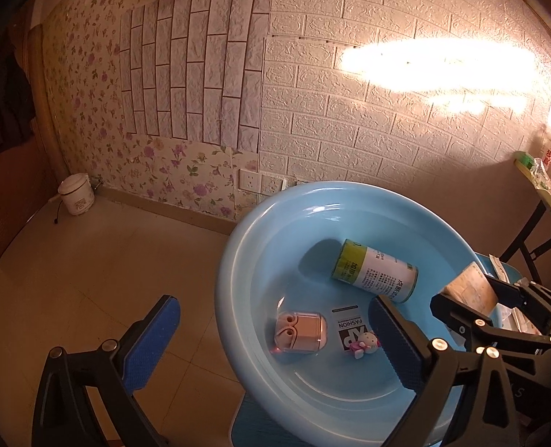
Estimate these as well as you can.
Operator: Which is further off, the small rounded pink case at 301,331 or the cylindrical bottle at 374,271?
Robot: cylindrical bottle
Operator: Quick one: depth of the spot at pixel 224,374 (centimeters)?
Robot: 63.0
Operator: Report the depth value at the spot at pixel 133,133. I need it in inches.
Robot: 32.4
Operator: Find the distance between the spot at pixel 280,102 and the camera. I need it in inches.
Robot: 24.0
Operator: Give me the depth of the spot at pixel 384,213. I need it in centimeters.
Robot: 24.2
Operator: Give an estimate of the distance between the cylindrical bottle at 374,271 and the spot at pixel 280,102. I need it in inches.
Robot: 22.8
